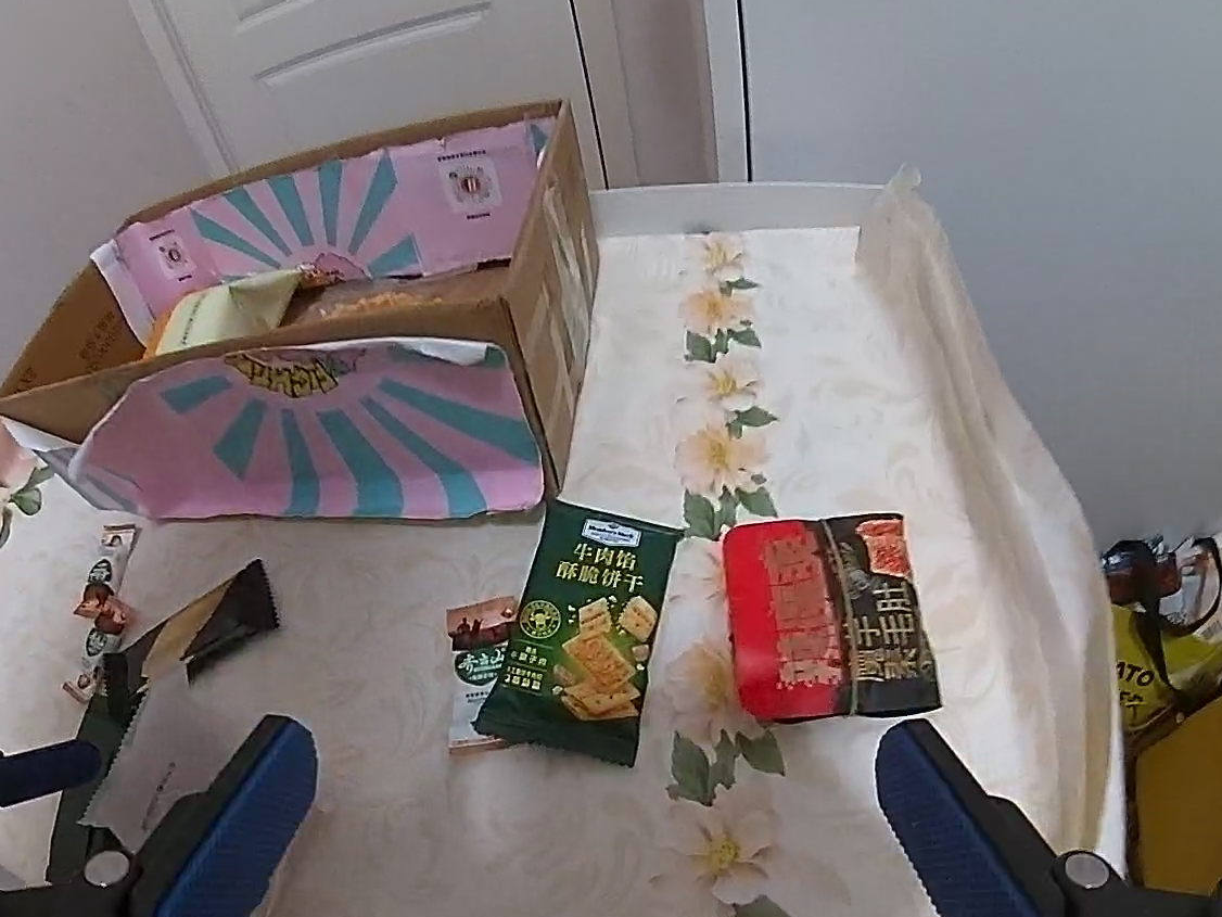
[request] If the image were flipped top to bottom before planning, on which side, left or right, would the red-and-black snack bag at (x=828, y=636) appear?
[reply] right
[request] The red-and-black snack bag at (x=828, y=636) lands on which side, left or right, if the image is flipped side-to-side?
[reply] left
